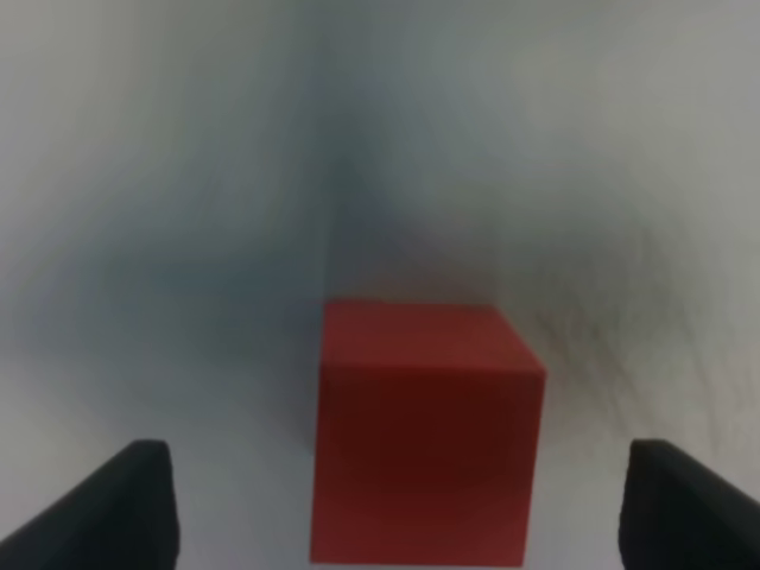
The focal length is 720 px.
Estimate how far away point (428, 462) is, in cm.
13.3
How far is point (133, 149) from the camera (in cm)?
15.9
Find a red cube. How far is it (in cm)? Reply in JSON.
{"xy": [431, 388], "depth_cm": 13.0}
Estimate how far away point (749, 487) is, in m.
0.185
